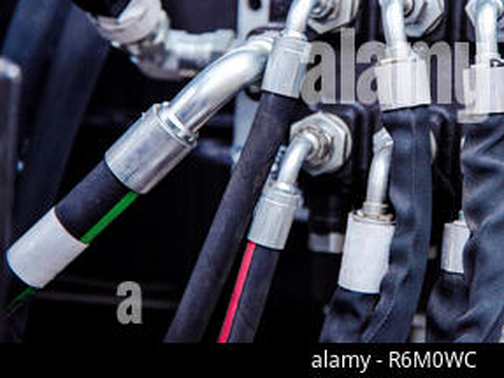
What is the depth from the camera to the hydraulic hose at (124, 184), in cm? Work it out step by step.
Edge pixels: (13, 296), (276, 33)
Real size across the line of sight ≈ 16.6 cm
Size in the image = √((276 - 13)² + (296 - 33)²) = 372 px
Focal length ≈ 1790 px
Depth = focal length × real size / size in the image = 1790 × 16.6 / 372 = 79.9 cm
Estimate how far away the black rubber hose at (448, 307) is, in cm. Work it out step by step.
Edge pixels: (451, 273), (441, 342)
Real size across the line of sight ≈ 3.1 cm
Size in the image = √((451 - 441)² + (342 - 273)²) = 70 px
Depth = focal length × real size / size in the image = 1790 × 3.1 / 70 = 79.3 cm
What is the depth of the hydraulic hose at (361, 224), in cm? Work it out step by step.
Edge pixels: (387, 131), (339, 342)
Real size across the line of sight ≈ 9.6 cm
Size in the image = √((387 - 339)² + (342 - 131)²) = 216 px
Depth = focal length × real size / size in the image = 1790 × 9.6 / 216 = 79.6 cm
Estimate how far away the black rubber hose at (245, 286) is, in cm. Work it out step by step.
Edge pixels: (264, 246), (234, 343)
Real size across the line of sight ≈ 4.5 cm
Size in the image = √((264 - 234)² + (343 - 246)²) = 102 px
Depth = focal length × real size / size in the image = 1790 × 4.5 / 102 = 79.0 cm
